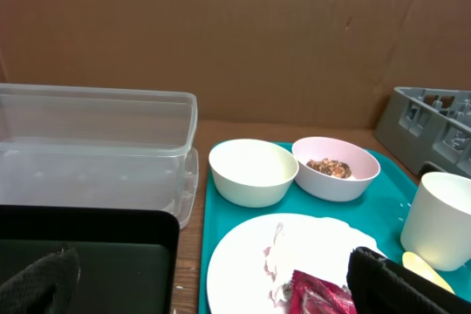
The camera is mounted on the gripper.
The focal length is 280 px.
Given the gripper's current pointing direction, how far ahead of the fingertips is the plate at (324, 239) (cm)? Answer in JSON.
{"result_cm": 16.7}

Q: how far are the fingertips from the white cup at (447, 232) (cm)? Answer in JSON.
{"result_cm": 28.6}

Say whether the small white bowl at (255, 168) is less than 20 cm from the pincer tips. Answer in JSON.
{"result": false}

Along the approach vector, what's the offset from the TCP to the teal tray at (375, 214) (cm)? Answer in JSON.
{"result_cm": 22.9}

Relative to the TCP, is the plate at (324, 239) off to the right? Answer in JSON.
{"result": true}

